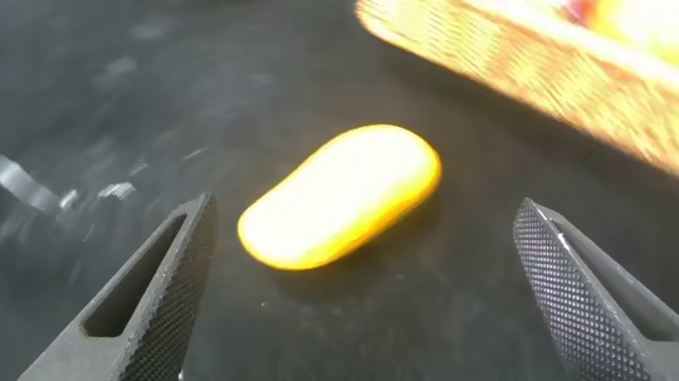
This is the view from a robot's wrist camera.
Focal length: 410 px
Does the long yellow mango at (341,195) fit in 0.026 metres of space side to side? No
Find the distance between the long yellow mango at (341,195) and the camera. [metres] 0.23 metres
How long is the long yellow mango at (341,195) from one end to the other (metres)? 0.12 metres
